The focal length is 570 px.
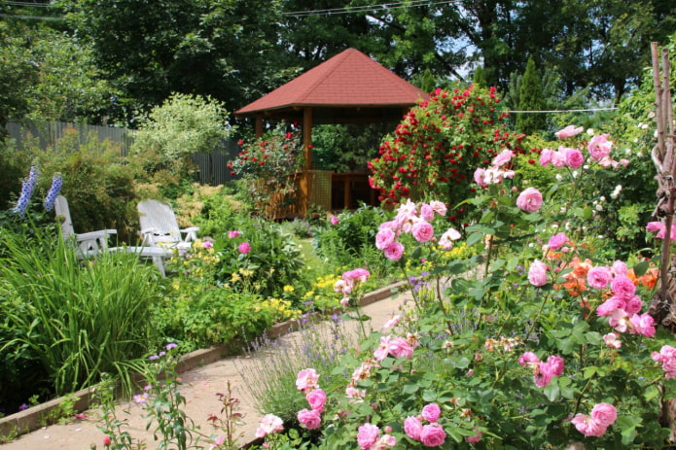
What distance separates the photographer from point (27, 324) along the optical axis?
133 inches

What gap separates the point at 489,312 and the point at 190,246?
4.40 metres

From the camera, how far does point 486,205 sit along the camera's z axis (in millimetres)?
2262

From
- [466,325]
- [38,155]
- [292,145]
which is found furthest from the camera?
[292,145]

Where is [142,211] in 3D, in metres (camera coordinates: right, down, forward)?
(-2.63, -0.18, 7.70)

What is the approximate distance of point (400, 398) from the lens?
6.59 feet

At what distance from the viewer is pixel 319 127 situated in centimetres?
2000

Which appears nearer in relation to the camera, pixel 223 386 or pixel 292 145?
pixel 223 386

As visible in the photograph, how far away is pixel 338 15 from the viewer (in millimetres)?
24906

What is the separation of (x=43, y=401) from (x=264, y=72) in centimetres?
1875

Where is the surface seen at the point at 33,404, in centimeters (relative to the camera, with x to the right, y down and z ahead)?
(-176, 104, 330)

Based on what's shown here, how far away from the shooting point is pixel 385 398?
1996mm

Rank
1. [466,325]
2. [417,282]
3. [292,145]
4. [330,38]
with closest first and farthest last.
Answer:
[466,325] < [417,282] < [292,145] < [330,38]

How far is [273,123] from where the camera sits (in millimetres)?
19438

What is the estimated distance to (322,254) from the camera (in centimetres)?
702

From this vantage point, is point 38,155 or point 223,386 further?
point 38,155

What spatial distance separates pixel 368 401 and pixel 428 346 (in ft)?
1.11

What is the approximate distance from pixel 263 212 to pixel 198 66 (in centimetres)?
981

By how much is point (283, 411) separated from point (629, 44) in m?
23.1

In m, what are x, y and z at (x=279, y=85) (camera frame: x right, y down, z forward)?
(-2.14, -5.13, 20.92)

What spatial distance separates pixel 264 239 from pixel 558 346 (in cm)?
395

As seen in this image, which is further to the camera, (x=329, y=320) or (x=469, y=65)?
(x=469, y=65)

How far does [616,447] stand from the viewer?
1889mm
